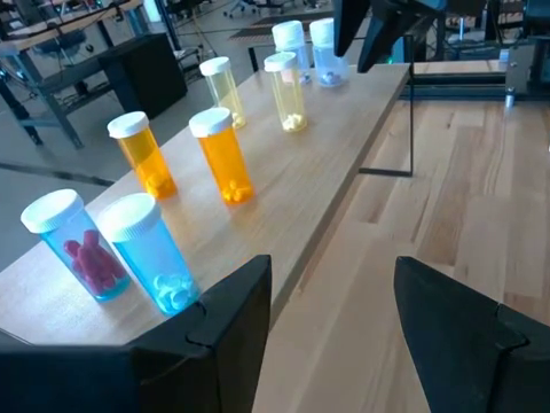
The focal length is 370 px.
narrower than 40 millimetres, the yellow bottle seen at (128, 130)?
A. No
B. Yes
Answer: B
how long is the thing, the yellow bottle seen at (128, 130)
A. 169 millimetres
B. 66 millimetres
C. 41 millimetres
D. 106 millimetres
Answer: B
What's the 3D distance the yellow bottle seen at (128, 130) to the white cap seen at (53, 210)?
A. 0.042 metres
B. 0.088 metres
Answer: B
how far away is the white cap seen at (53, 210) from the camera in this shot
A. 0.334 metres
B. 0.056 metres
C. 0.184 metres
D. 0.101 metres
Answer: C
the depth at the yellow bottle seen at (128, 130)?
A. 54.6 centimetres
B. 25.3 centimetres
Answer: B
